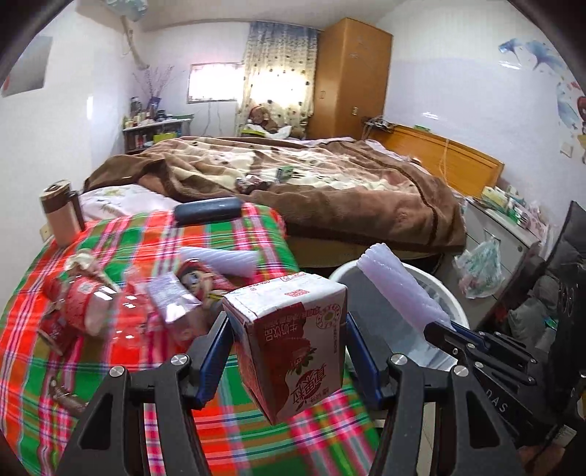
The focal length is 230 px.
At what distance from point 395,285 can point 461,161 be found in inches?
57.22

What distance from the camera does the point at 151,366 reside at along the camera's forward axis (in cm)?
18.1

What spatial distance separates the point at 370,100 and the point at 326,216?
6.136 feet

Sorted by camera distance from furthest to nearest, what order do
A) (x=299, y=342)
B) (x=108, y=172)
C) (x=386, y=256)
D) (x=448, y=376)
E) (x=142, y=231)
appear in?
(x=108, y=172) > (x=142, y=231) > (x=386, y=256) > (x=299, y=342) > (x=448, y=376)

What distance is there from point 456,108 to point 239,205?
5.542 ft

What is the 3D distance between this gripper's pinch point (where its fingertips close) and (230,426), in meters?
0.125

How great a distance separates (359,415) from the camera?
0.168 metres

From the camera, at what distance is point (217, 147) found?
4.313 feet

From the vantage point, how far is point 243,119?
2.196 m

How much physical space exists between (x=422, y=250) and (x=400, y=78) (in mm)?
1823

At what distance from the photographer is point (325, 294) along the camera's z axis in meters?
0.098

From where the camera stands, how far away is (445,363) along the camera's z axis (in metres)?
0.250

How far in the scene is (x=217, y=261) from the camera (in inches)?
11.27

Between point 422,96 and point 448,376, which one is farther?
point 422,96

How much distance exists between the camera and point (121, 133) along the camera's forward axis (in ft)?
5.138

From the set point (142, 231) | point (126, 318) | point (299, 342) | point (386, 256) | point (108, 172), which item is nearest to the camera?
point (299, 342)

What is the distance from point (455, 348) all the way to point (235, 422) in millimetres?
188

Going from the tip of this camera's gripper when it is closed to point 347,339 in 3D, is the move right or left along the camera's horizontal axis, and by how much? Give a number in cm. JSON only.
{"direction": "right", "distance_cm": 2.9}

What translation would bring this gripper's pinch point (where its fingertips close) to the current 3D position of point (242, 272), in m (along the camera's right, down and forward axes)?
(-0.063, -0.014, 0.159)

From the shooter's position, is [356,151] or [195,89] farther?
[195,89]

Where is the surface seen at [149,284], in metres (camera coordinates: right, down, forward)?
(-0.150, 0.030, 0.207)

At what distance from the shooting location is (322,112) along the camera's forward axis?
2016 mm

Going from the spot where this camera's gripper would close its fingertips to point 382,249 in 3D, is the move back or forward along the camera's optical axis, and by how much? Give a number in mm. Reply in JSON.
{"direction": "forward", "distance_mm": 61}

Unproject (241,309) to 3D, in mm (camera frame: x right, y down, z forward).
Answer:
(-20, 22, 90)

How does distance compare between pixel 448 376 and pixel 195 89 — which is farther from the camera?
pixel 195 89

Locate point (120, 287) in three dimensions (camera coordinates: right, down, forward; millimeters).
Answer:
(-244, 44, 256)

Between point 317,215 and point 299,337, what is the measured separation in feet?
2.043
